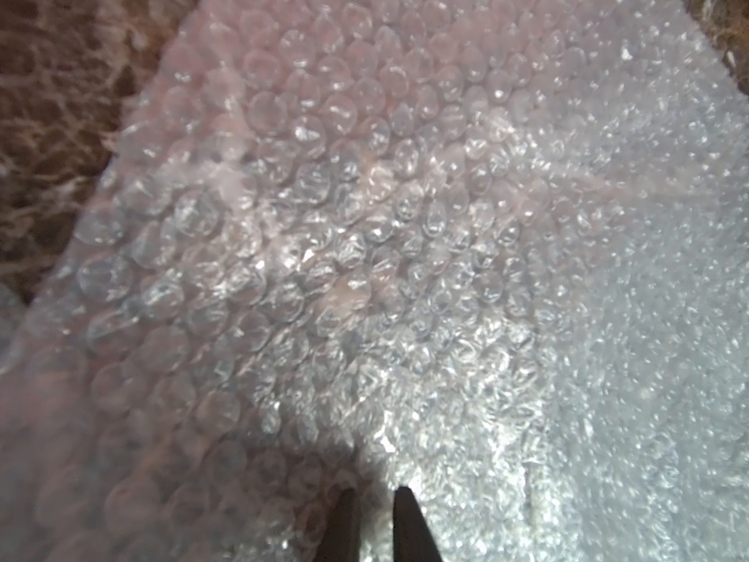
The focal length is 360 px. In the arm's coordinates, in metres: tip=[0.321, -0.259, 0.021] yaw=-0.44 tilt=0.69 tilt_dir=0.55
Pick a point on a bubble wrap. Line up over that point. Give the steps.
Bubble wrap: pixel (459, 252)
Spot straight below the gripper: (367, 499)
Error right in the picture ≈ 0.032 m
Error up in the picture ≈ 0.067 m
Picture right, in the arm's axes = (cos(yaw), sin(yaw)) = (cos(-0.44), sin(-0.44)) = (0.905, -0.426)
Picture up, in the arm's axes = (-sin(yaw), cos(yaw)) = (0.426, 0.905)
Move = error right × picture right + error up × picture up = 0.032 × (0.905, -0.426) + 0.067 × (0.426, 0.905) = (0.058, 0.047) m
New position = tip + move = (0.321, -0.259) + (0.058, 0.047) = (0.379, -0.212) m
Distance to move = √(0.058² + 0.047²) = 0.075 m
Lined up before moving (within 0.02 m)? 0.075 ≥ 0.02, so no
